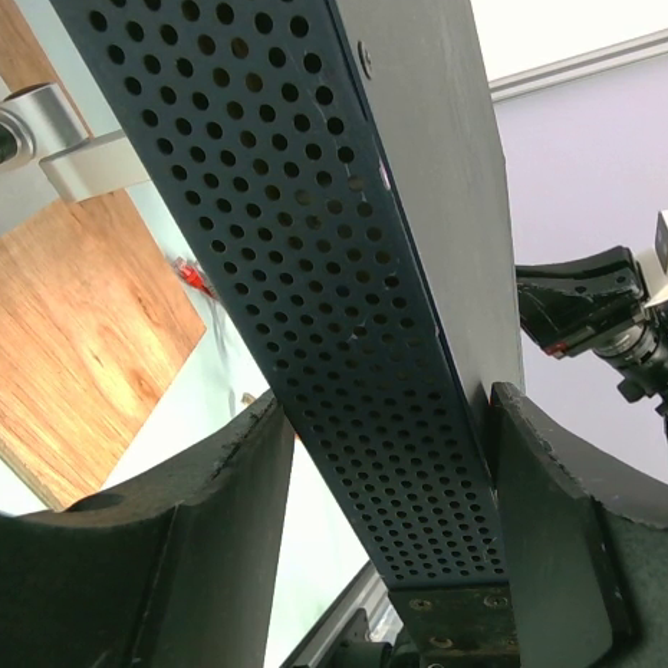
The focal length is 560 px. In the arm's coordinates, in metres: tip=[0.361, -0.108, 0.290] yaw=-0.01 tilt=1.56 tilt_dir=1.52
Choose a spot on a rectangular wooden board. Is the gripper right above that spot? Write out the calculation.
Rectangular wooden board: pixel (66, 323)
Going straight down, the gripper lands at: (391, 394)
Gap right in the image: about 0.084 m (as if seen from straight overhead; perspective puts the point's pixel left of the landing spot)
Gap up in the image: about 0.154 m
Image right, in the arm's axes = (cos(yaw), sin(yaw)) = (cos(-0.01), sin(-0.01)) = (1.000, -0.010)
Image up, in the arm's axes = (-sin(yaw), cos(yaw)) = (0.010, 1.000)
Move = gap right * image right + gap up * image up = 0.084 * (1.000, -0.010) + 0.154 * (0.010, 1.000) = (0.086, 0.153) m
Goal = tip + move = (0.361, -0.108) + (0.086, 0.153) = (0.447, 0.045) m
Distance to move = sqrt(0.086^2 + 0.153^2) = 0.176 m
Lined up (within 0.02 m)? 0.176 >= 0.02, so no
